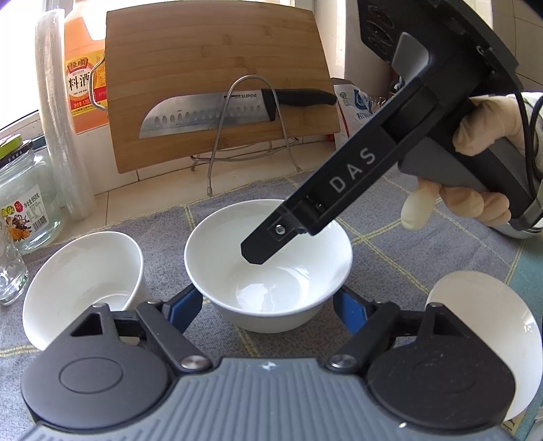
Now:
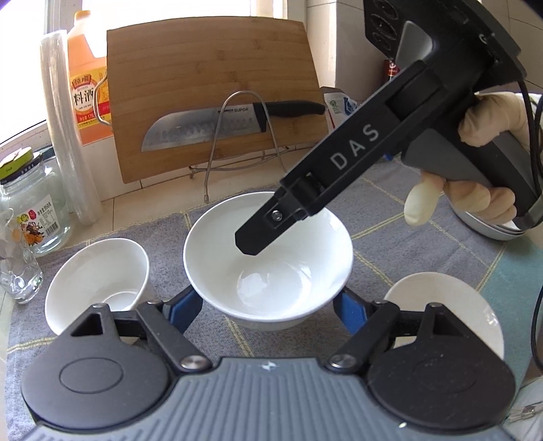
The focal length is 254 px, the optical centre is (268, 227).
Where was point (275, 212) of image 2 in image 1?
moved
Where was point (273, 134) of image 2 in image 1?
[282, 124]
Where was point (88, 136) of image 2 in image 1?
[82, 124]
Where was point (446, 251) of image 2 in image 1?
[468, 249]
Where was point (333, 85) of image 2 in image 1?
[343, 76]
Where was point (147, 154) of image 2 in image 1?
[146, 141]
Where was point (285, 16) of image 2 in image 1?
[293, 4]
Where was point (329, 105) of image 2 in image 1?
[338, 97]
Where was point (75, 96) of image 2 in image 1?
[70, 80]
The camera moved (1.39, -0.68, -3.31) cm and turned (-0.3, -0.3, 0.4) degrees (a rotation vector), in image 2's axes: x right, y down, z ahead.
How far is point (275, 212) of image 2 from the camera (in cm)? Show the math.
In image 1: it moved, so can't triangulate
Depth ~ 11.4 cm
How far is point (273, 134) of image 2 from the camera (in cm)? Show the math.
In image 1: (282, 124)
Lens distortion: too large to triangulate
Depth ~ 37.6 cm
